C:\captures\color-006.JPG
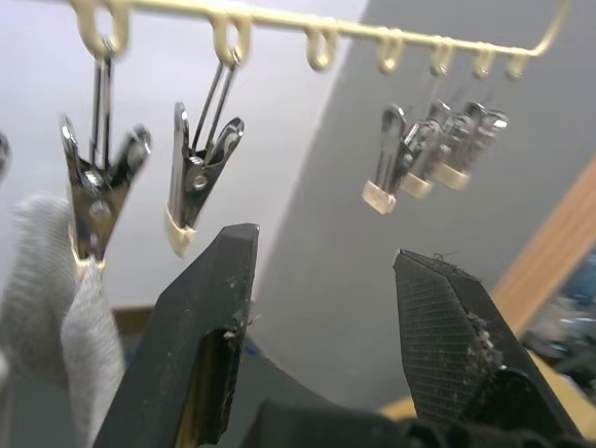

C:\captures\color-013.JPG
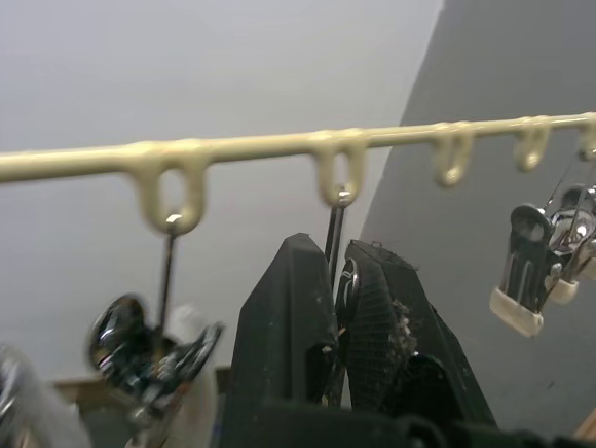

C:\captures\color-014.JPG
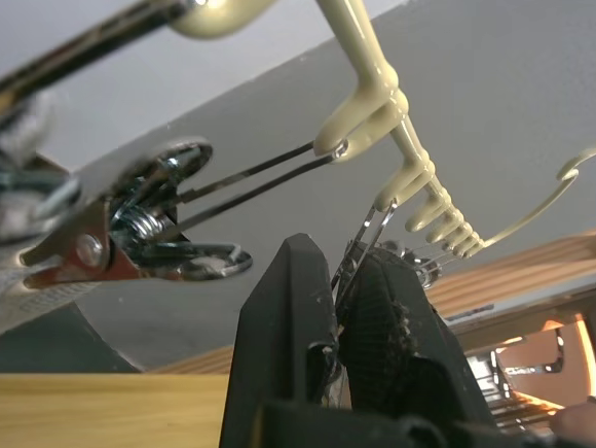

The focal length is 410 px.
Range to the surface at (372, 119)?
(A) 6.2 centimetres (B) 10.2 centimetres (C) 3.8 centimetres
B
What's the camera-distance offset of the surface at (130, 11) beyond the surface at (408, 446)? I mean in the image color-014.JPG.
3.0 centimetres.
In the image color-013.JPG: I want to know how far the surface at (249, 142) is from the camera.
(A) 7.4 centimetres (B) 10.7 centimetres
B
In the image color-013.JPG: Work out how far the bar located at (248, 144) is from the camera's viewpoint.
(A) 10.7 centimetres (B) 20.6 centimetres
A
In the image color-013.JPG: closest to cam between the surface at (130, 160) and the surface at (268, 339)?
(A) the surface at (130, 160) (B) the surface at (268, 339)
B
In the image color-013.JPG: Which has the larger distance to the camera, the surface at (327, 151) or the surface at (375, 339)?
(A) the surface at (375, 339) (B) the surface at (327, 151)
B
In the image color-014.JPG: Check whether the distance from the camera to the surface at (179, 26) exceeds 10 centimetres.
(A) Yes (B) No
B
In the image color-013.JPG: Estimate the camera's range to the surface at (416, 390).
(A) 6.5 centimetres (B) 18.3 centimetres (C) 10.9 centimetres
A
